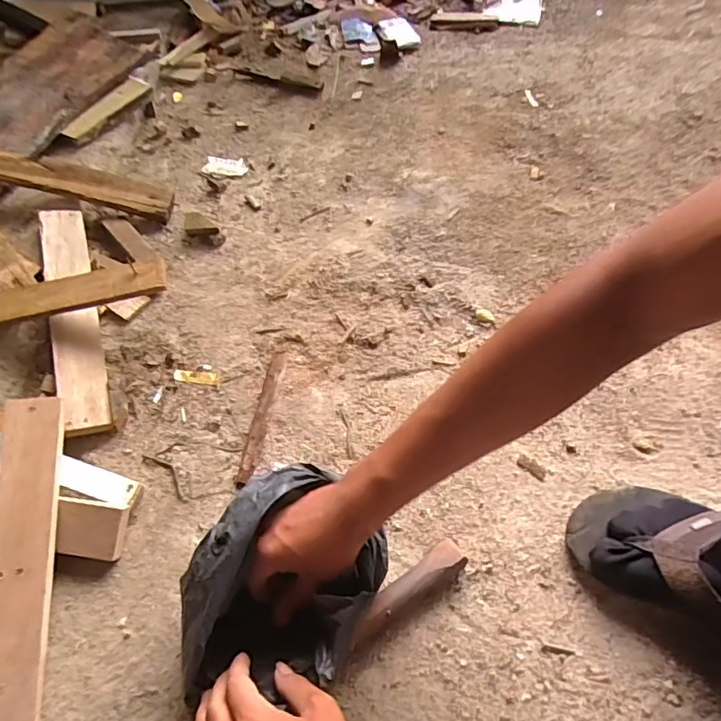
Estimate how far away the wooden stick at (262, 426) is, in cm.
59.3
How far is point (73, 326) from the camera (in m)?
0.640
